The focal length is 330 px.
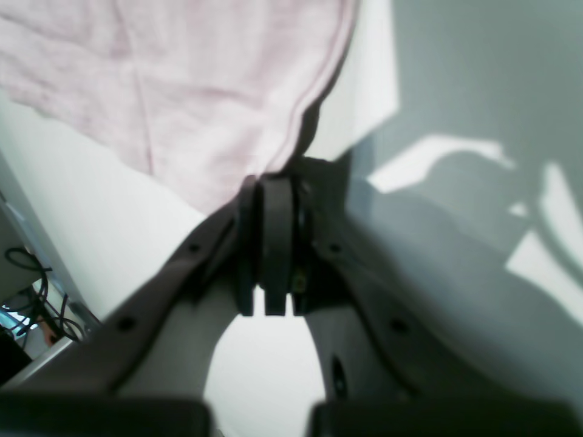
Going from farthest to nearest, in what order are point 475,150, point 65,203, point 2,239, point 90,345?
point 2,239
point 65,203
point 475,150
point 90,345

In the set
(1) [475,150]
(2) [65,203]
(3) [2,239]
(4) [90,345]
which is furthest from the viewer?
(3) [2,239]

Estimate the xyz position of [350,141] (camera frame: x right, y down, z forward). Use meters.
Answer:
(0.019, -0.025, 0.111)

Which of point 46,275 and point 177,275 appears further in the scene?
point 46,275

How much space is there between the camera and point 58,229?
16.02 inches

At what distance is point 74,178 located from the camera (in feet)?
0.87

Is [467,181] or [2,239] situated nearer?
[467,181]

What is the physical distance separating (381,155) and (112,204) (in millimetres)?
216

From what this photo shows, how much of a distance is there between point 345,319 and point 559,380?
8.6 centimetres

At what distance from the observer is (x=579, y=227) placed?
3.40 inches

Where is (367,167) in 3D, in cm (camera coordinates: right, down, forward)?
(2.5, -1.7, 11.3)

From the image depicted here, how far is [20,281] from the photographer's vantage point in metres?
0.64

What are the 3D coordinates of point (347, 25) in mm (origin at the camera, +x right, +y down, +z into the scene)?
(15, -54, 94)

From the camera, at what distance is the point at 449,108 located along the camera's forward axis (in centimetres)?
9.0

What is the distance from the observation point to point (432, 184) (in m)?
0.10

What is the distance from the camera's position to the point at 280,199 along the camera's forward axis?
0.10 meters

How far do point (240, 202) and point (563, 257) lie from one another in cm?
9.0

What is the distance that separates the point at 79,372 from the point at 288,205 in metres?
0.06

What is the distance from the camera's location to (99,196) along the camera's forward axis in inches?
9.96

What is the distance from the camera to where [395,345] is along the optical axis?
0.06 m

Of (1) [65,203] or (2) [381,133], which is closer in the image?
(2) [381,133]

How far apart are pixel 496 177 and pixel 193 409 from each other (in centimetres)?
9.2

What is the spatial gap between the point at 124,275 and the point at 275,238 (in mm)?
296
